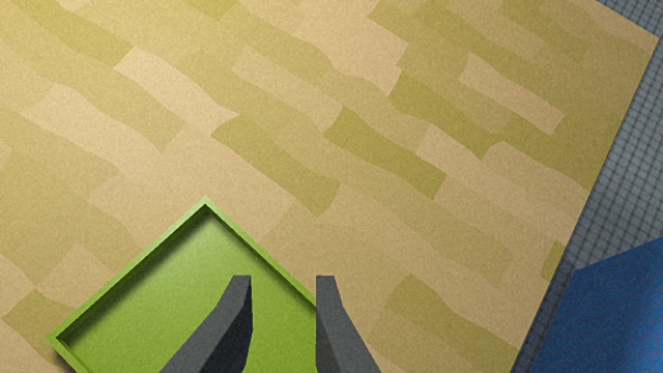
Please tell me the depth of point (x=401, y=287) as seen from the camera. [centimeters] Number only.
46.9

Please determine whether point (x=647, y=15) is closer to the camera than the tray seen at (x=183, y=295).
No.

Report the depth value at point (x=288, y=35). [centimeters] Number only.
55.4

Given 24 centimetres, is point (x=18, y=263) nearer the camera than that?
No.

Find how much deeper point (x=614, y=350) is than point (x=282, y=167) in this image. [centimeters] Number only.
35.5

